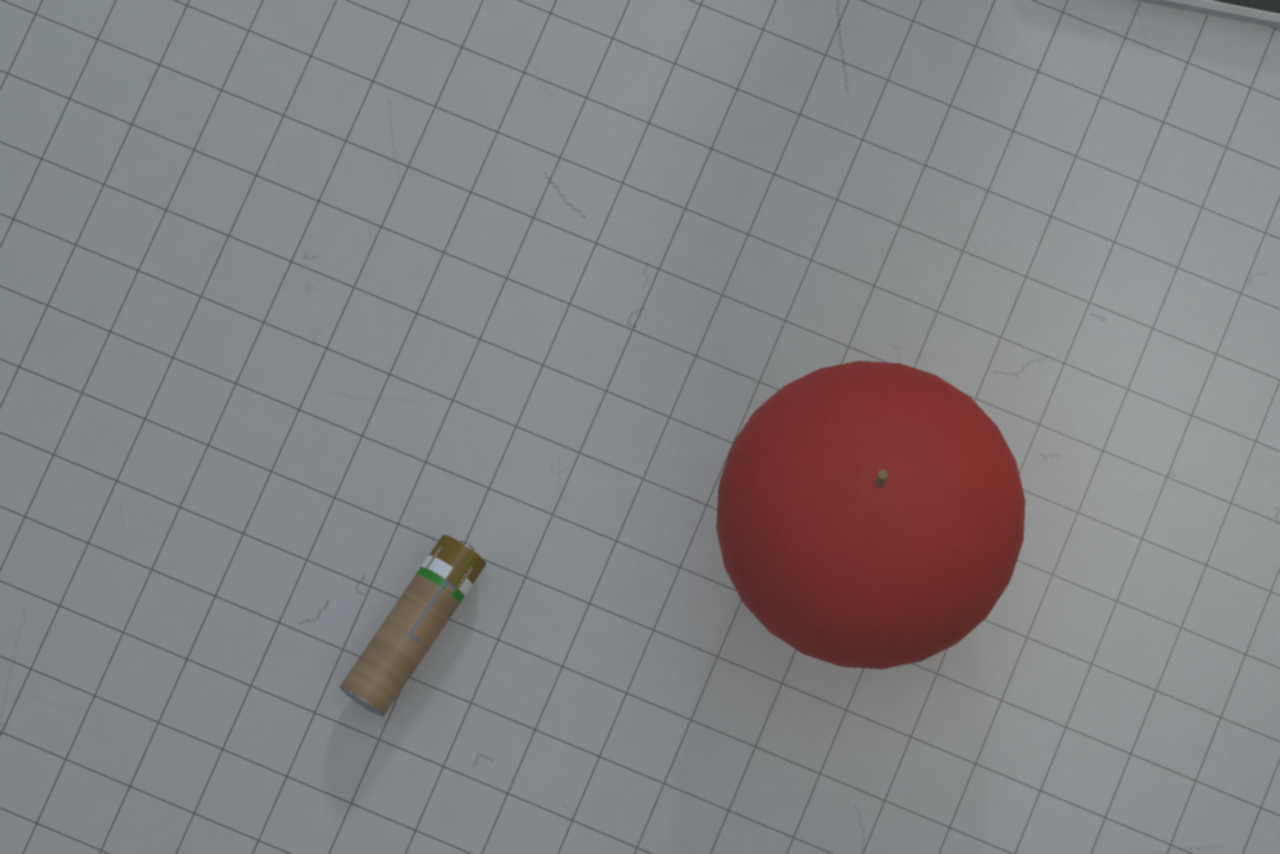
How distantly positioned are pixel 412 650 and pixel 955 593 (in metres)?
0.149

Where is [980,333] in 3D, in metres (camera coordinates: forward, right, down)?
(1.323, 0.093, -0.026)

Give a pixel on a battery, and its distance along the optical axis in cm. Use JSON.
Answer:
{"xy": [413, 625], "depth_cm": 128.6}

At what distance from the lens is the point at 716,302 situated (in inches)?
52.10

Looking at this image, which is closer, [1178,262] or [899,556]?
[899,556]

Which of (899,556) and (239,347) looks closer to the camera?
(899,556)

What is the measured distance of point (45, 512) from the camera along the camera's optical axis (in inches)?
51.42

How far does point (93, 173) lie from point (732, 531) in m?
0.212

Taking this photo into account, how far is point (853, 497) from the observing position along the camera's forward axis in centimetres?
123.5

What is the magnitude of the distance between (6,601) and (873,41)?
0.933 feet

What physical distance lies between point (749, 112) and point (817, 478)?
141mm

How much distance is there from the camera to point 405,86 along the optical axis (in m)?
1.336

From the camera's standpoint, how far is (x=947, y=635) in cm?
125.5

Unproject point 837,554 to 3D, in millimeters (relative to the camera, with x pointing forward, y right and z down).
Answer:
(1235, 50, 33)

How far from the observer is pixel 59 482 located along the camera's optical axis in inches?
51.49

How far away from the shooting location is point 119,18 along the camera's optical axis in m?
1.339

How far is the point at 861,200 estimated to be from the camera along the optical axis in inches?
52.40
